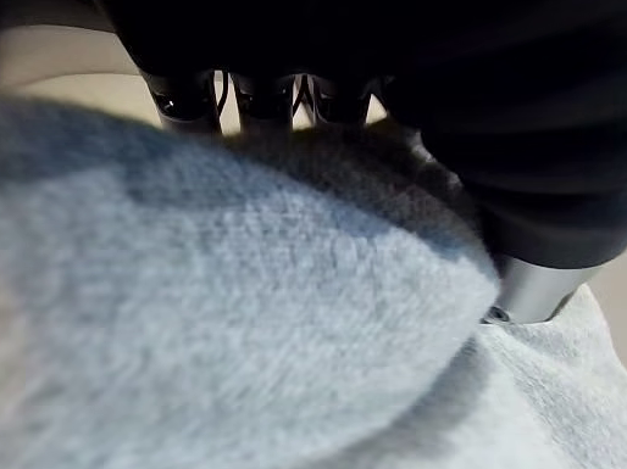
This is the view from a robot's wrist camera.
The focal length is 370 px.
Looking at this photo, is pixel [299, 453] farther from the camera than pixel [616, 17]? -> Yep.
distance from camera to pixel [205, 313]? -> 0.056 meters.
Which of the two, pixel [332, 412] or pixel [591, 425], is further from the camera? -> Pixel [591, 425].
Say the depth of pixel [587, 378]. -> 0.092 meters.
What's the camera's distance to pixel [308, 380]? -> 0.061 meters.
how far away is pixel [299, 453] from pixel [205, 313] -> 0.030 meters.
How far are pixel [591, 425] and pixel [616, 17] from each other? -> 0.093 meters.
